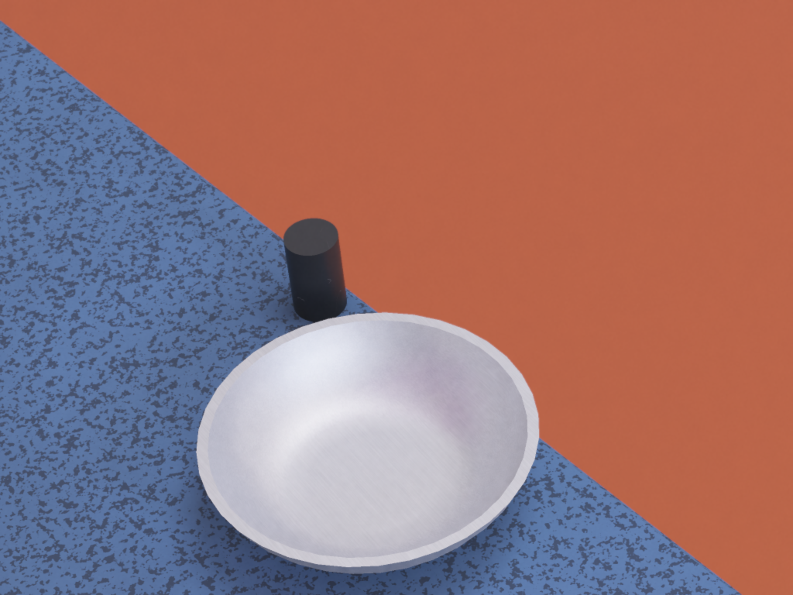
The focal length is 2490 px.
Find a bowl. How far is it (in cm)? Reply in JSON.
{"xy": [368, 441], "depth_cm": 68.6}
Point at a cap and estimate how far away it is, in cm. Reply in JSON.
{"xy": [315, 269], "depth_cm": 71.2}
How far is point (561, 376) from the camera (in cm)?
155.8
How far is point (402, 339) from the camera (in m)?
0.693
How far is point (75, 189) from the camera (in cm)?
77.8
